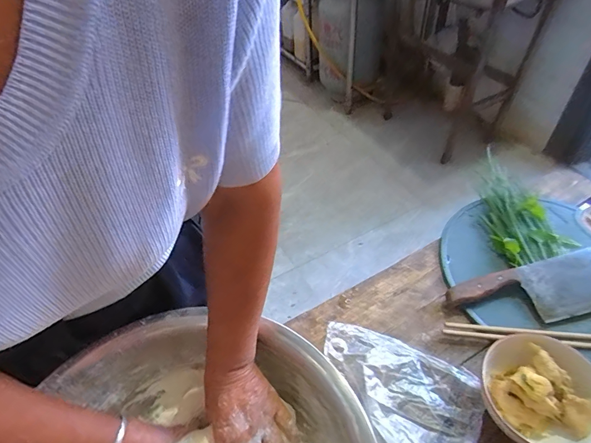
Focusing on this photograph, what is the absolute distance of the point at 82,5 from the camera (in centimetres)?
16.1

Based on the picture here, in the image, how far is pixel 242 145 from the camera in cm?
27.3

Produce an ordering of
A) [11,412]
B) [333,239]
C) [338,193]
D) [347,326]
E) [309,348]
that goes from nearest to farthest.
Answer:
[11,412] → [309,348] → [347,326] → [333,239] → [338,193]

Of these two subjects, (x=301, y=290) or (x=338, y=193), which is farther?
(x=338, y=193)

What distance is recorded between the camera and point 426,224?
1.42 meters

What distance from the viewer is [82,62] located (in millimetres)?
172

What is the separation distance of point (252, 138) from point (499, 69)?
1.64m

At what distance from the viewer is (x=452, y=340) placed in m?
0.57

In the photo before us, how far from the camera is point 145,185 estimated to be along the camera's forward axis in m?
0.22

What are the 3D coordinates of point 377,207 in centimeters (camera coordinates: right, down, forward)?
(31.7, -5.2, 148.8)

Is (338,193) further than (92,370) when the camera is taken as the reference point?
Yes

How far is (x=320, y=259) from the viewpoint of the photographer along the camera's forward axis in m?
1.39

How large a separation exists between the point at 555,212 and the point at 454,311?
0.31 m

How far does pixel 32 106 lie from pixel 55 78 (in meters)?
0.02

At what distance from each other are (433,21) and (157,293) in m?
1.71

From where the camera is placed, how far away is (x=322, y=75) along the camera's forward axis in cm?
199.2

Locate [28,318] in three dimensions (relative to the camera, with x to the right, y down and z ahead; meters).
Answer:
(-0.159, 0.057, 0.228)

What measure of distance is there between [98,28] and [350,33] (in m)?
1.72

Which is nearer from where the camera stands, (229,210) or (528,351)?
(229,210)

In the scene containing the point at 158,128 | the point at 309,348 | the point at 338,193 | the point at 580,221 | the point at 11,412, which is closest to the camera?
the point at 158,128

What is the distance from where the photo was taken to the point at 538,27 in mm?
1460

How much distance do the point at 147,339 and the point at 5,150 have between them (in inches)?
13.72

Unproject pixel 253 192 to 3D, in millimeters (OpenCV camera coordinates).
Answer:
(-36, -25, 327)
